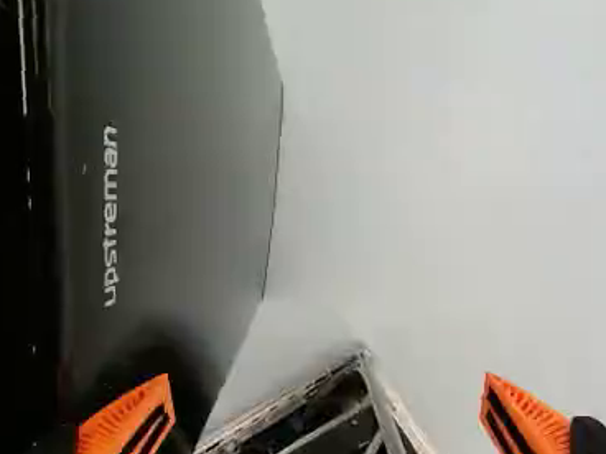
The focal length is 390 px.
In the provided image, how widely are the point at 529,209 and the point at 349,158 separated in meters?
0.429

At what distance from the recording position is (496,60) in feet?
2.892

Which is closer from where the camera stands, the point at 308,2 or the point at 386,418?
the point at 386,418

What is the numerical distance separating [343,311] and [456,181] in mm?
391

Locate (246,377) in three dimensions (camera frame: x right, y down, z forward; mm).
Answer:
(-141, 373, 937)

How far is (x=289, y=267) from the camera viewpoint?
36.03 inches

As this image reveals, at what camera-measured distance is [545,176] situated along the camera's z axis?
35.20 inches

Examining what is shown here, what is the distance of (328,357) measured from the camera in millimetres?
924

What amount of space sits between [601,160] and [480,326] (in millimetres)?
459

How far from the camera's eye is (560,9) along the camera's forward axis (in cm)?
87.2

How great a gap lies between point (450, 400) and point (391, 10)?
0.896 meters

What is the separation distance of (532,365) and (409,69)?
2.487 ft

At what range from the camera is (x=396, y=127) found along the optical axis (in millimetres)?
893

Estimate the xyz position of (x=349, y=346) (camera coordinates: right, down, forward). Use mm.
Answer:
(115, 291, 922)

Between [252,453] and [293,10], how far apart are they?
0.951 metres

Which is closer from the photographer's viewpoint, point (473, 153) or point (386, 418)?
point (386, 418)

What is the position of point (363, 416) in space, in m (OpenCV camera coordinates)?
(0.101, 0.317, 0.612)

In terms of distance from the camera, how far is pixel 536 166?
2.930 feet

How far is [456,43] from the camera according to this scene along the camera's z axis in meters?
0.881

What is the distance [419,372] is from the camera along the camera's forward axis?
3.038 feet

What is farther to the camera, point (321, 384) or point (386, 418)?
point (321, 384)
